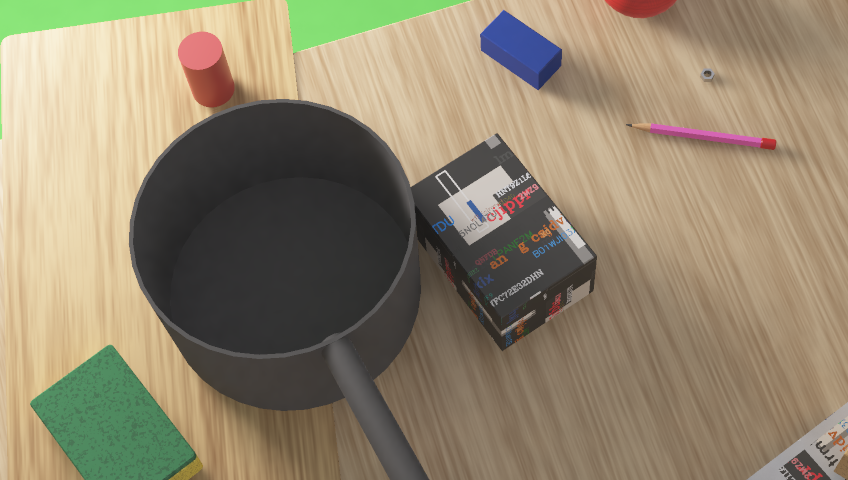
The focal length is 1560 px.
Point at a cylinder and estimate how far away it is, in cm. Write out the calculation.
Pixel: (206, 69)
Opposite edges: (186, 76), (226, 62)
Apparent size = √((226 − 186)² + (76 − 62)²) = 42 px
Actual size ≈ 3.3 cm
Depth = focal length × actual size / apparent size = 1560 × 3.3 / 42 = 122.6 cm
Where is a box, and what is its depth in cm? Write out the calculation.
Pixel: (502, 241)
Opposite edges: (445, 165), (557, 314)
Apparent size = √((557 − 445)² + (314 − 165)²) = 186 px
Actual size ≈ 13.7 cm
Depth = focal length × actual size / apparent size = 1560 × 13.7 / 186 = 114.9 cm
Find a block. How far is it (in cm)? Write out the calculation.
Pixel: (521, 49)
Opposite edges: (487, 26), (553, 72)
Apparent size = √((553 − 487)² + (72 − 26)²) = 80 px
Actual size ≈ 6.5 cm
Depth = focal length × actual size / apparent size = 1560 × 6.5 / 80 = 126.8 cm
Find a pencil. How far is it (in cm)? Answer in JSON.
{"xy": [707, 135], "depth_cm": 121.6}
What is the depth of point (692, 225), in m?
1.19
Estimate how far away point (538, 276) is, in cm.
111.1
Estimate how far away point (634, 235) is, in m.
1.19
